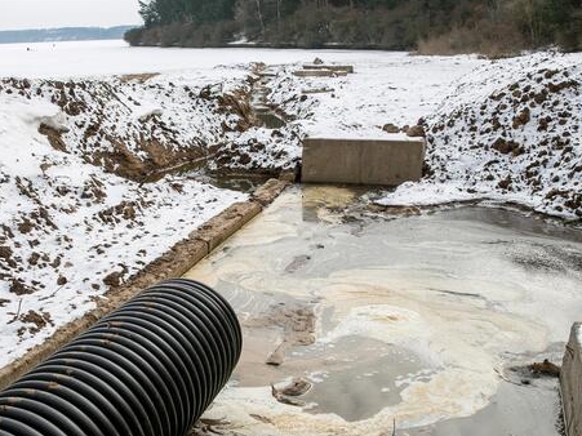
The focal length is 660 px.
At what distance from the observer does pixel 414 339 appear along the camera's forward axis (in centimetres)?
611

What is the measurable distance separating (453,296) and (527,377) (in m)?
1.65

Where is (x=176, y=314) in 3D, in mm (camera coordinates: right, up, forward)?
(-729, -610, 4133)

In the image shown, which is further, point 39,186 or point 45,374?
point 39,186

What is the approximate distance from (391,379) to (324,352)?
67 cm

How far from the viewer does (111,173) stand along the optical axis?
1119 centimetres

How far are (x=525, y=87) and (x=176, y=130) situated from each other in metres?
7.23

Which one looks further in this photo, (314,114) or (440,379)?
(314,114)

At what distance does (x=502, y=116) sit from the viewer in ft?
42.8

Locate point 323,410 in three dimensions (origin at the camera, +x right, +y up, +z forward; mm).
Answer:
(228, -1425, 4957)

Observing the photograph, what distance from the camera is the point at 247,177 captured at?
42.6 feet

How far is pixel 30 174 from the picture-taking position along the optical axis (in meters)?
8.89

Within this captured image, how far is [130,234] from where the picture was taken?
8566 mm

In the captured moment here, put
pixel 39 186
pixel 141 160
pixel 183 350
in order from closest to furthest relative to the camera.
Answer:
pixel 183 350 → pixel 39 186 → pixel 141 160

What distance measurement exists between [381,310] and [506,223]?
3.97m

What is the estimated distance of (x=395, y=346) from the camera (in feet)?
19.6

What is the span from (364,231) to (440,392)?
429 centimetres

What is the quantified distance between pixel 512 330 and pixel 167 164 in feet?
28.5

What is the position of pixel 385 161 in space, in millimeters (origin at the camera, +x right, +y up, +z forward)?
(1635, 994, 12059)

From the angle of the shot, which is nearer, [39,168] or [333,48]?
[39,168]

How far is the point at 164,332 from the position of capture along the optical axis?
3.85 metres

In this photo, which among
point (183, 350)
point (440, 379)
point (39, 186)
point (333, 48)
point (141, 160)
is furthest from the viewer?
point (333, 48)

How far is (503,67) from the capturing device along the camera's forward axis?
16.0 meters
